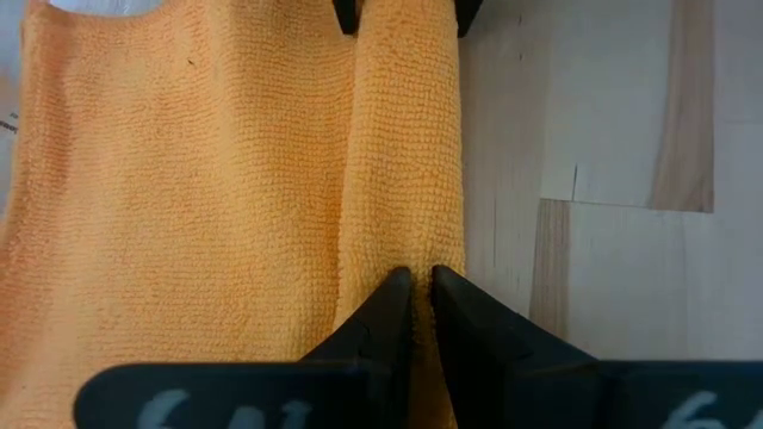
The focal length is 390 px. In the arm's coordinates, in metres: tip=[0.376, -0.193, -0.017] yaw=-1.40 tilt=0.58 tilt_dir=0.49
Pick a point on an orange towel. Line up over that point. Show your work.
Orange towel: pixel (236, 155)
Where the gripper would land: (422, 286)
Error right in the picture ≈ -0.060 m
Error up in the picture ≈ 0.043 m
Picture right, in the arm's axes = (cos(yaw), sin(yaw)) = (cos(-1.40), sin(-1.40)) = (0.170, -0.985)
Picture up, in the arm's axes = (-sin(yaw), cos(yaw)) = (0.985, 0.170)
Move = error right × picture right + error up × picture up = -0.060 × (0.170, -0.985) + 0.043 × (0.985, 0.170) = (0.032, 0.066) m
Goal = tip + move = (0.376, -0.193) + (0.032, 0.066) = (0.408, -0.127) m
Length of the move = √(0.032² + 0.066²) = 0.073 m
Lined up already (within 0.02 m)? 0.073 ≥ 0.02, so no
